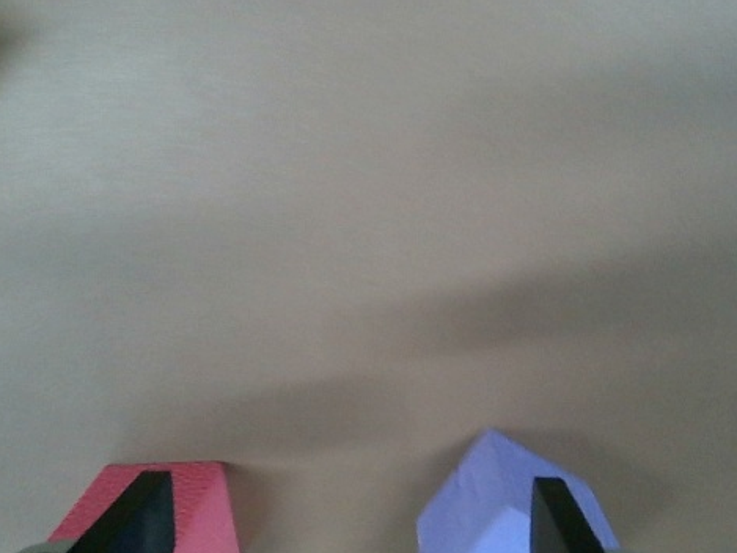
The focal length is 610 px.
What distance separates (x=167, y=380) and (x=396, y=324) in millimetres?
112

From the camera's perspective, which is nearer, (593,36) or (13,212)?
(593,36)

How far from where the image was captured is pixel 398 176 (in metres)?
0.252

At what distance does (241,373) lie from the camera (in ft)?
0.931

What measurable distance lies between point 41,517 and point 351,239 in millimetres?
220

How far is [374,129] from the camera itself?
0.813 ft

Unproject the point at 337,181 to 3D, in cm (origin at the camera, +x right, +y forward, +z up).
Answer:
(-1.3, 25.5, 4.0)

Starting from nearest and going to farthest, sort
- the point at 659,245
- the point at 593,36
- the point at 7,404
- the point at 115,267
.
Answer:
the point at 593,36
the point at 659,245
the point at 115,267
the point at 7,404

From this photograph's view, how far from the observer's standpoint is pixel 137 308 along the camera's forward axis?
10.97 inches

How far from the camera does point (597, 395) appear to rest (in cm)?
27.3

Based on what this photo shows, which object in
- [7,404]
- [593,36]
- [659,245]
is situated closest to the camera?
[593,36]

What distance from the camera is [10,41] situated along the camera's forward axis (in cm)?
24.9

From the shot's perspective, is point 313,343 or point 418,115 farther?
point 313,343

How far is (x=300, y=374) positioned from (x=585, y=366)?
0.423 ft

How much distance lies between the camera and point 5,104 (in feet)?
0.841

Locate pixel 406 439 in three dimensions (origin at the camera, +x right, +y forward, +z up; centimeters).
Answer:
(1.8, 28.7, -7.7)

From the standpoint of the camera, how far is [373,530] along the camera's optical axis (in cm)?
30.4

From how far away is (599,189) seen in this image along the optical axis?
24.7 centimetres

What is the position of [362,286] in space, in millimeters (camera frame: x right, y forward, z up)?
(-2, 267, -4)

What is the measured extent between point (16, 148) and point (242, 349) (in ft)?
0.420

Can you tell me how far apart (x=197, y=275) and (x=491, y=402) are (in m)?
0.145

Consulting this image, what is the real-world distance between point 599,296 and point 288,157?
0.476 ft

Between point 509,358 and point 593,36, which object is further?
point 509,358
